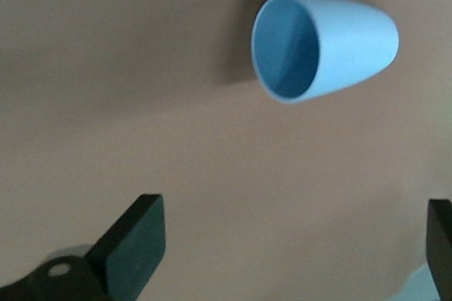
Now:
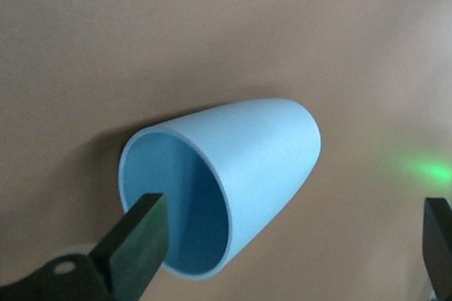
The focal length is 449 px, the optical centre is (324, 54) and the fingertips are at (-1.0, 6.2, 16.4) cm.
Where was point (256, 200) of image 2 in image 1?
[338, 68]
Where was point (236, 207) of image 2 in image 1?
[324, 65]
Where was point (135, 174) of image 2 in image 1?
[266, 23]
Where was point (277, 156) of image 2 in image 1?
[362, 46]
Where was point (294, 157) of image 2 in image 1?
[374, 53]
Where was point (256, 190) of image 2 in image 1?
[339, 62]
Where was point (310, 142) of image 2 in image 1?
[390, 47]
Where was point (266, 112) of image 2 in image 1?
[366, 14]
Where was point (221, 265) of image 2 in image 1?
[300, 99]
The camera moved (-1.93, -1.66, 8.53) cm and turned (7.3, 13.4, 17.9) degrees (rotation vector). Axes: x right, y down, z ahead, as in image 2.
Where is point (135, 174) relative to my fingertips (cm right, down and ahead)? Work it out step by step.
Match in image 1: (266, 23)
Lens distortion: small
Corrected for the turn = (266, 23) rotated by (-7.3, -13.4, -17.9) degrees = (157, 117)
Shift in y = 117 − 174 = -57 px
Pixels from centre = 117 − 54 = 63 px
Depth = (focal length × move down − pixels from centre × move ahead) / shift = (449 × (-1.66) − 63 × 8.53) / (-57) = (-745.34 − 537.39) / (-57) = -1282.73 / (-57) = 22.5 cm
Right of the camera = (x − centre x) × depth / focal length = (135 − 324) × 22.5 / 449 = -9.5 cm
Down from the camera = (y − centre y) × depth / focal length = (174 − 54) × 22.5 / 449 = 6.0 cm
Offset = (right, down, depth) − fingertips = (-9.5, 6.0, 22.5) − (-1.0, 6.2, 16.4) = (-8.5, -0.2, 6.1) cm
Between the fingers? no
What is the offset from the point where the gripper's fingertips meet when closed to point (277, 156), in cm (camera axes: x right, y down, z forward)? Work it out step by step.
Match in image 1: (362, 46)
Lens distortion: small
Corrected for the turn = (362, 46) rotated by (-7.3, -13.4, -17.9) degrees = (263, 108)
Shift in y = 108 − 156 = -48 px
Pixels from centre = 108 − 54 = 54 px
Depth = (focal length × move down − pixels from centre × move ahead) / shift = (449 × (-1.66) − 54 × 8.53) / (-48) = (-745.34 − 460.62) / (-48) = -1205.96 / (-48) = 25.1 cm
Right of the camera = (x − centre x) × depth / focal length = (277 − 324) × 25.1 / 449 = -2.6 cm
Down from the camera = (y − centre y) × depth / focal length = (156 − 54) × 25.1 / 449 = 5.7 cm
Offset = (right, down, depth) − fingertips = (-2.6, 5.7, 25.1) − (-1.0, 6.2, 16.4) = (-1.6, -0.5, 8.7) cm
Between the fingers? no
